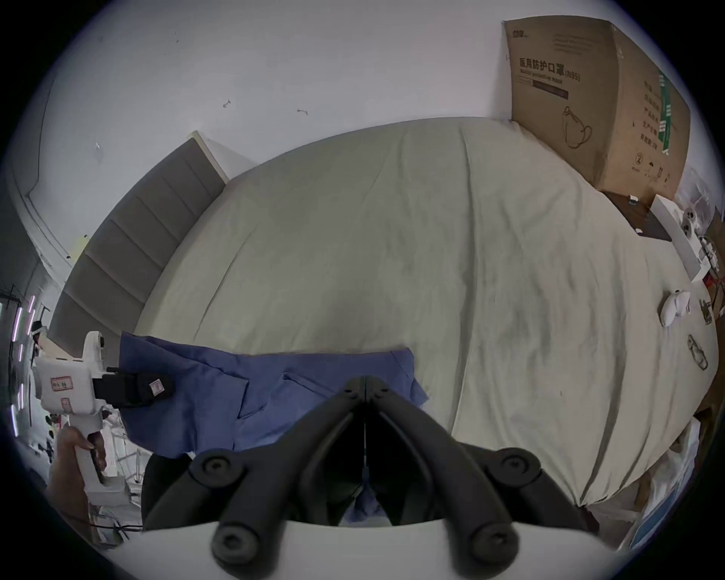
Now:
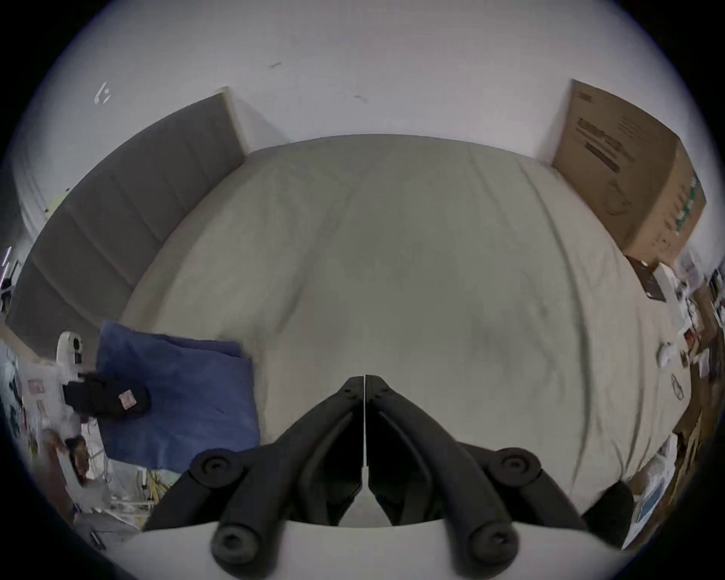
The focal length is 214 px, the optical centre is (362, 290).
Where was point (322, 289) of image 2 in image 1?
[232, 279]
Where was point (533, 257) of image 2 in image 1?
[419, 213]
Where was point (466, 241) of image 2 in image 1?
[343, 217]
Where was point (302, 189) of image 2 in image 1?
[247, 208]
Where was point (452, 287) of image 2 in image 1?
[310, 261]
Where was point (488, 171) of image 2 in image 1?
[411, 143]
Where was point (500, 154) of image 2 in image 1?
[442, 122]
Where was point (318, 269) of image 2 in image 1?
[235, 266]
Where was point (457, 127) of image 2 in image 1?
[396, 110]
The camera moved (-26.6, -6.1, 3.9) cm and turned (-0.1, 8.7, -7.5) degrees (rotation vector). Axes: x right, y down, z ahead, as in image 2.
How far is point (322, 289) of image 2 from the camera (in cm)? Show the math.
In image 1: (232, 279)
Lens distortion: too large to triangulate
Depth ≈ 31.4 cm
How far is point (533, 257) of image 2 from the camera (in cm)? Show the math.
In image 1: (419, 213)
Lens distortion: too large to triangulate
Depth ≈ 32.3 cm
